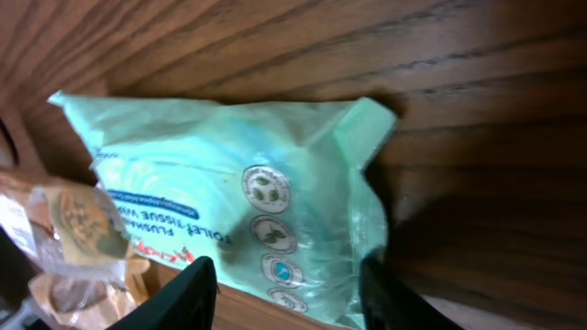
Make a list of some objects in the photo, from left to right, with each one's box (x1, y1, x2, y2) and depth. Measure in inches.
1. clear plastic snack bag: [0, 170, 150, 329]; 6.6 in
2. light green wipes packet: [49, 93, 396, 328]; 3.0 in

